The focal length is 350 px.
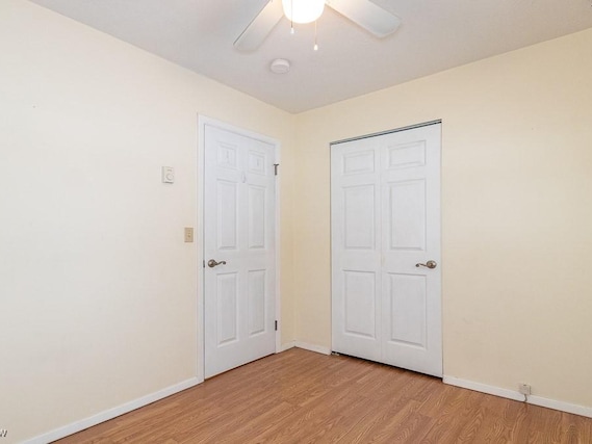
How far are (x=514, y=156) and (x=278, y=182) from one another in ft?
6.74

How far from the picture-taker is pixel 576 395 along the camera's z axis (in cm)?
238

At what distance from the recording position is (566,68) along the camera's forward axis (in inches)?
96.6

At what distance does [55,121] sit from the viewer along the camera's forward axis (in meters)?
2.05

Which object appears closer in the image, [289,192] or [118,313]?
[118,313]

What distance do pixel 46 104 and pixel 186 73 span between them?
1098 mm

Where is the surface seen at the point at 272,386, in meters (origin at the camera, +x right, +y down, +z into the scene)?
(-0.19, 1.30, 2.78)

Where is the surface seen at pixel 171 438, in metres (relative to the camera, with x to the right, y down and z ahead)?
(-0.74, 1.27, 2.04)

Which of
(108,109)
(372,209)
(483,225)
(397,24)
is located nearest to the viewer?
(397,24)

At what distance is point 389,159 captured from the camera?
3233mm

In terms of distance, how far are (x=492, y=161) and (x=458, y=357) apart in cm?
154

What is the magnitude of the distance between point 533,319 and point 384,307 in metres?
1.12

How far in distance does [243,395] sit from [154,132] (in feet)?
6.79

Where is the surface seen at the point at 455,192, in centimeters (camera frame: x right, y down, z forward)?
(127, -23, 287)

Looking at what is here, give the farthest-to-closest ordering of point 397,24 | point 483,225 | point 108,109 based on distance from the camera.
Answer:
point 483,225, point 108,109, point 397,24

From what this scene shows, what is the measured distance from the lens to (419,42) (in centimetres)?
248

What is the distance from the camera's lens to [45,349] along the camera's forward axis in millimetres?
1971

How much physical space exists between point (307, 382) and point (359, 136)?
7.42 ft

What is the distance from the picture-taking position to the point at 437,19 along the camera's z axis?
2214 mm

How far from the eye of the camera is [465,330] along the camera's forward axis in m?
2.80

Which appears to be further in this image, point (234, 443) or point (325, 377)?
point (325, 377)

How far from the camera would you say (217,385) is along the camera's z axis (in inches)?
110
